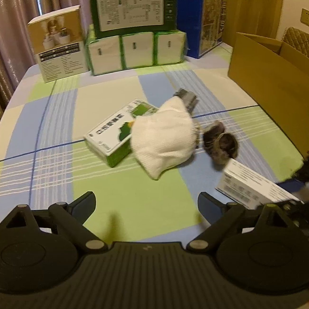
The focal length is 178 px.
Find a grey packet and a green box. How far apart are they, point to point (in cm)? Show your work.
Grey packet: pixel (187, 97), depth ≈ 30.7 cm
Green box: pixel (114, 135), depth ≈ 24.2 cm
Gap across the image ≈ 14.0 cm
Depth gap = 30.7 - 24.2 = 6.5 cm
Total distance = √(gap across the image² + depth gap²) = √(14.0² + 6.5²) = 15.4 cm
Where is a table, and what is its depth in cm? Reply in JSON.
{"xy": [57, 133], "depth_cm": 28.9}
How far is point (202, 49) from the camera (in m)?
0.46
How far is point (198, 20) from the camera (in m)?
0.38
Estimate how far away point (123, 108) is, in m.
0.28
